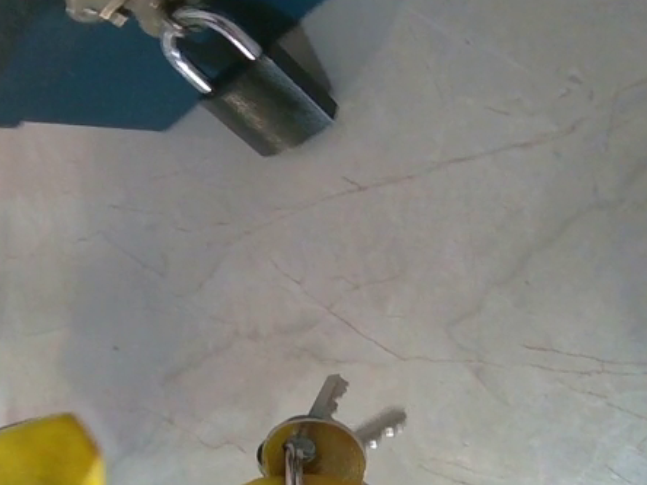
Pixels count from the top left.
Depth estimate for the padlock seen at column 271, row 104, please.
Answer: 0.160 m, roughly.
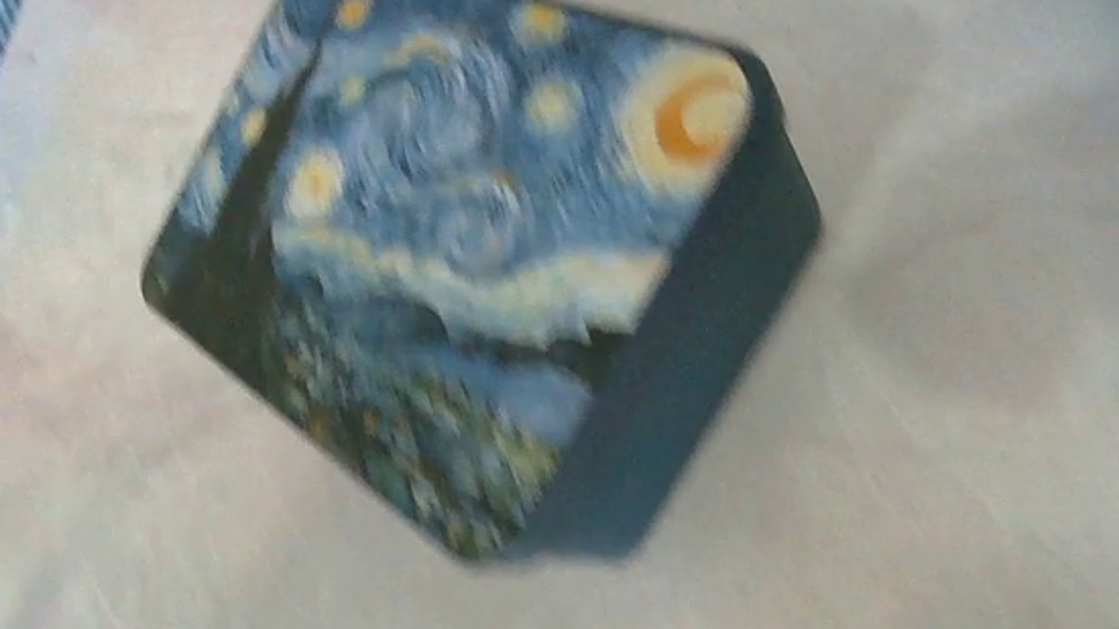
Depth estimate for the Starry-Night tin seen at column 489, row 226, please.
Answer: 0.192 m, roughly.
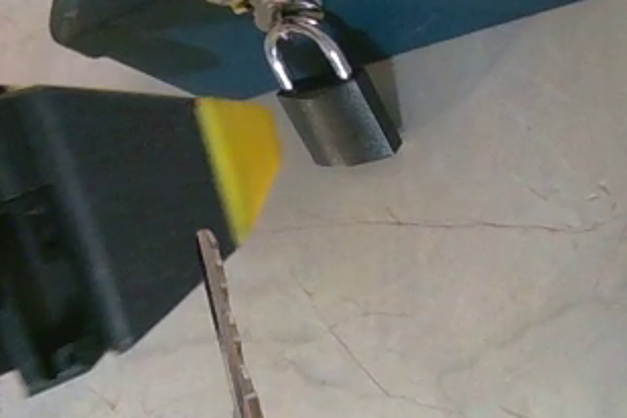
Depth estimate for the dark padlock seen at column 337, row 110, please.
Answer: 0.238 m, roughly.
